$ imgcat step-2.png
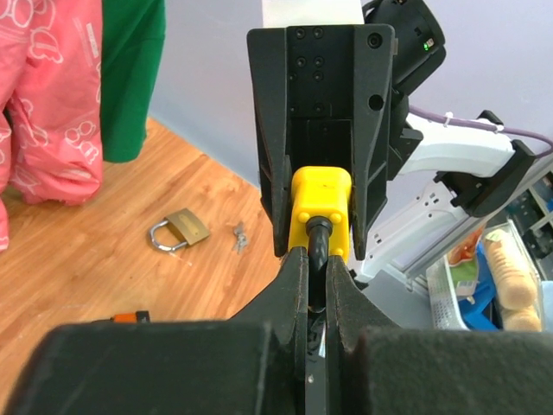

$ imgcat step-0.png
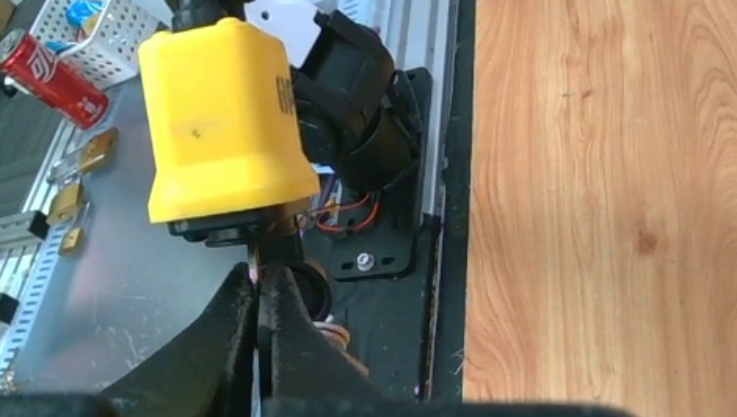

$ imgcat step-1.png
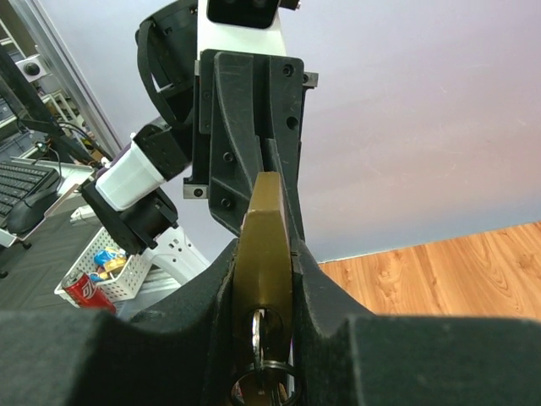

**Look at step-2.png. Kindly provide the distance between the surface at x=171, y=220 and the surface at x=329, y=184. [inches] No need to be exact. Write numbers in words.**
Twenty-one inches

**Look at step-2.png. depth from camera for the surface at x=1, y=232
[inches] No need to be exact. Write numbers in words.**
Nineteen inches

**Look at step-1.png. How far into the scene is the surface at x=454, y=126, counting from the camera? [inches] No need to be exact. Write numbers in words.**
Twenty-eight inches

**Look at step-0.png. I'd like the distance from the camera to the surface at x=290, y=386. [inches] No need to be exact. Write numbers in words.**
Three inches

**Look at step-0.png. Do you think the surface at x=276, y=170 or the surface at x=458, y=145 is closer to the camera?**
The surface at x=276, y=170

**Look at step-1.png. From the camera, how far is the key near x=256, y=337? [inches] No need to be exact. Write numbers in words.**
Four inches

